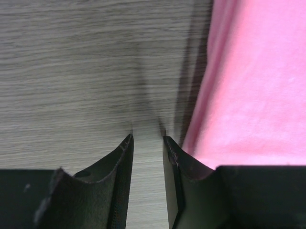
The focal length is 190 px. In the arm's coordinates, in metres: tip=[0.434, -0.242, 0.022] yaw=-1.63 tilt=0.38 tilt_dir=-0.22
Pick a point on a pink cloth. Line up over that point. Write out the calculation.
Pink cloth: pixel (249, 86)
Where the gripper would land: (149, 135)
Error right in the picture: about 0.073 m
Error up in the picture: about 0.041 m
Picture right, in the arm's axes = (cos(yaw), sin(yaw)) = (cos(-1.63), sin(-1.63)) = (-0.059, -0.998)
Picture up, in the arm's axes = (-sin(yaw), cos(yaw)) = (0.998, -0.059)
Move = error right * picture right + error up * picture up = 0.073 * (-0.059, -0.998) + 0.041 * (0.998, -0.059) = (0.037, -0.075) m
Target = tip + move = (0.434, -0.242) + (0.037, -0.075) = (0.471, -0.317) m
Distance to move = sqrt(0.037^2 + (-0.075)^2) = 0.084 m
Lined up before moving (within 0.02 m)? 0.084 >= 0.02, so no
